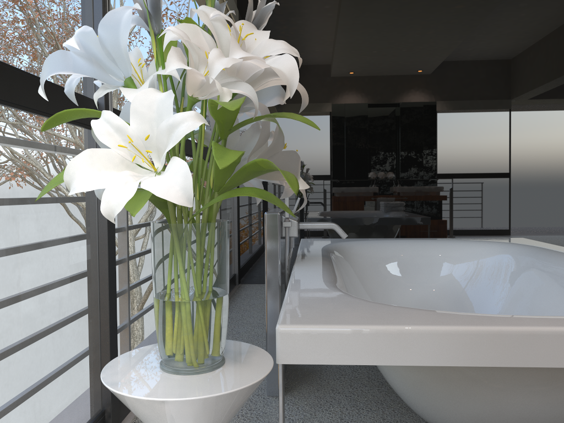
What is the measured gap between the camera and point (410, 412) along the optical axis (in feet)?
5.72

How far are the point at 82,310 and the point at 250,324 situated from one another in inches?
43.4

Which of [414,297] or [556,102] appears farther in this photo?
[556,102]

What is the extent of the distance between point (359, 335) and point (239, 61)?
2.02 feet

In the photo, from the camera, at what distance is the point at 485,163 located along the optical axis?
13.3 feet

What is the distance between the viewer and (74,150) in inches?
138

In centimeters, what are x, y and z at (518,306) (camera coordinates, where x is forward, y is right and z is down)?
(232, 113, 48)

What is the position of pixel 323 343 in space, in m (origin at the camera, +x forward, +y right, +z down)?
(1.04, 0.09, 0.29)

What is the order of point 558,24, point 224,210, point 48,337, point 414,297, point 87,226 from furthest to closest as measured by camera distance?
point 224,210, point 558,24, point 87,226, point 414,297, point 48,337

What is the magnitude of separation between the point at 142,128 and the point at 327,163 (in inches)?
136

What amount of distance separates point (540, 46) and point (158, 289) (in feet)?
13.7

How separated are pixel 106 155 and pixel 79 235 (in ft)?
9.44

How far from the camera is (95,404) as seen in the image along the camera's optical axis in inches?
118

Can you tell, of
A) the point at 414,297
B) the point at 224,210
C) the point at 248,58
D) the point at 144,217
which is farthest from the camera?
the point at 144,217

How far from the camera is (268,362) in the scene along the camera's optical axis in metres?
0.90

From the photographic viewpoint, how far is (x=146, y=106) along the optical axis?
0.74 m

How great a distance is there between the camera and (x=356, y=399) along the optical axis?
73.3 inches

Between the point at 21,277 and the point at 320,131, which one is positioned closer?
the point at 21,277

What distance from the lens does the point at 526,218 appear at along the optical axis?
159 inches

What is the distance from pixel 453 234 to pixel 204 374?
3.60m

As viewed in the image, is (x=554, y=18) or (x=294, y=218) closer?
(x=294, y=218)

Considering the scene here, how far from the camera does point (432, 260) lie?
9.02ft

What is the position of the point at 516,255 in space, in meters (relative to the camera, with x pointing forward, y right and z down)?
(2.50, 1.20, 0.25)
